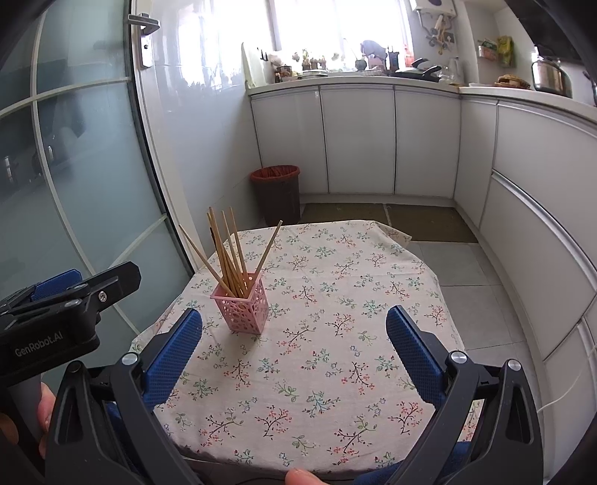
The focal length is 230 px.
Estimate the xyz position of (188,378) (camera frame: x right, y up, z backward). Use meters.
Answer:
(-0.195, -0.244, -0.345)

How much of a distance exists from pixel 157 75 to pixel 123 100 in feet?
0.940

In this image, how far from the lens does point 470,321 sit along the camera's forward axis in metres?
0.609

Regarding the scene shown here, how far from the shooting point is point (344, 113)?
106.7cm

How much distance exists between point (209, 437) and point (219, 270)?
1.431ft

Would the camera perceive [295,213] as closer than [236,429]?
No

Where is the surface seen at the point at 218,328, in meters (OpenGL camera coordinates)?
(-0.160, -0.170, -0.445)

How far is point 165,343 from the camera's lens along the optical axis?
0.274ft

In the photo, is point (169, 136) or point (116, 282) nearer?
point (116, 282)

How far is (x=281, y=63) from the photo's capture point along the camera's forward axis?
1370mm

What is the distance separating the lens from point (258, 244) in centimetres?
68.5

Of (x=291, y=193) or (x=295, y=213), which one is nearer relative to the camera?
(x=291, y=193)

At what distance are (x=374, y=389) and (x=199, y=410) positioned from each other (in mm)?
290

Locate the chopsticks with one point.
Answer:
[227, 254]

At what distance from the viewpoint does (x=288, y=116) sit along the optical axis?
3.752 feet

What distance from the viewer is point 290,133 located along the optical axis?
3.953 feet

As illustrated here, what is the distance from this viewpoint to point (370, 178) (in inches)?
49.66

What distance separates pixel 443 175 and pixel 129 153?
1.466 meters
